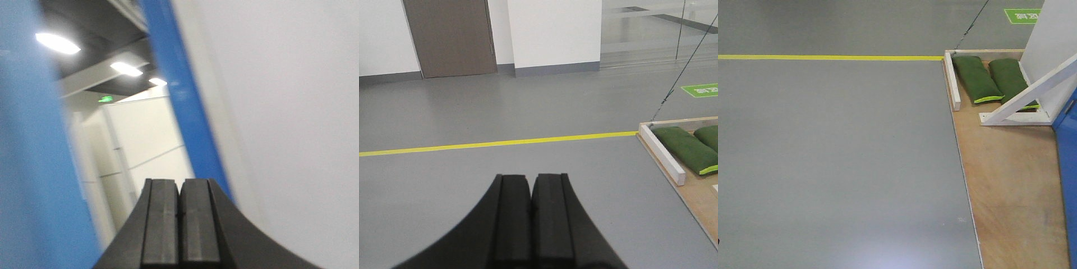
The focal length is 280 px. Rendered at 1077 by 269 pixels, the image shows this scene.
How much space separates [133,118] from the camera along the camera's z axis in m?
2.595

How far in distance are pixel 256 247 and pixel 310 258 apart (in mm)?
302

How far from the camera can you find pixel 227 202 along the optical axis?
9.2cm

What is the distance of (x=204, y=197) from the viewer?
9.5 centimetres

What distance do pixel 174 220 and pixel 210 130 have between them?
33.1 centimetres

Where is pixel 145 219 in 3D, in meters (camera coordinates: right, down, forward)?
(-0.010, 0.029, 0.085)

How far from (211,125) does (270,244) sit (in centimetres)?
34.4

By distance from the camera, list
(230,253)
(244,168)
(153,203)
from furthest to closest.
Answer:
1. (244,168)
2. (153,203)
3. (230,253)

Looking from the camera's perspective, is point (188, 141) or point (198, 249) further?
point (188, 141)

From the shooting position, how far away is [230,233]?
7.4 cm

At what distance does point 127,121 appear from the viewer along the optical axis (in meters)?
2.535

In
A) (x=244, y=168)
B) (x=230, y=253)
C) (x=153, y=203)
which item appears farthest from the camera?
(x=244, y=168)

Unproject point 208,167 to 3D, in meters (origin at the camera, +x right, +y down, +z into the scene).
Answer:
(0.043, 0.064, 0.408)

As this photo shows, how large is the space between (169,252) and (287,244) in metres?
0.317

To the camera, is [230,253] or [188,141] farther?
[188,141]

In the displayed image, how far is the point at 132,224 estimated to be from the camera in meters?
0.082

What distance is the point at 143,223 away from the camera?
8.3 centimetres

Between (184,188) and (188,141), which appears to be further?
(188,141)

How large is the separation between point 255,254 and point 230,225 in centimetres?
1.3

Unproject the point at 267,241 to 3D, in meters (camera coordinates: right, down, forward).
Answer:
(0.023, 0.030, 0.071)

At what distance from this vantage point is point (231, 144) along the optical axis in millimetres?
404

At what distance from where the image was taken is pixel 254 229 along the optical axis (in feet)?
0.254
